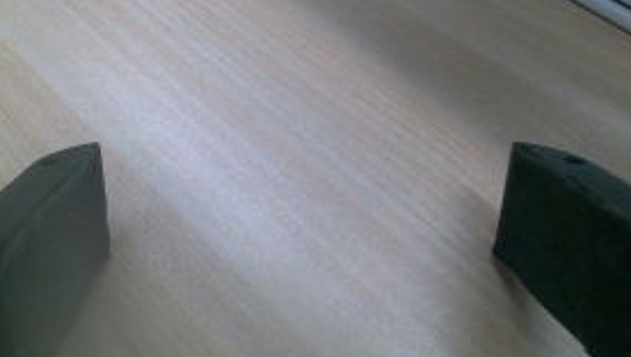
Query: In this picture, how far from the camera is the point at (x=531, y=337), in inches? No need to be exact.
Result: 4 in or so.
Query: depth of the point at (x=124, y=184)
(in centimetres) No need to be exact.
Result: It's about 10 cm away.
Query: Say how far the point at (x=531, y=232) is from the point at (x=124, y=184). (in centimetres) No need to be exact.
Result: Straight line: 8 cm.
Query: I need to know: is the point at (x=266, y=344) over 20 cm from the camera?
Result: No.
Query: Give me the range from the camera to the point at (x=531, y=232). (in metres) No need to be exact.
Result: The camera is 0.08 m from the point at (x=531, y=232).
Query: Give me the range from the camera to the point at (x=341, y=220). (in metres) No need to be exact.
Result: 0.11 m.
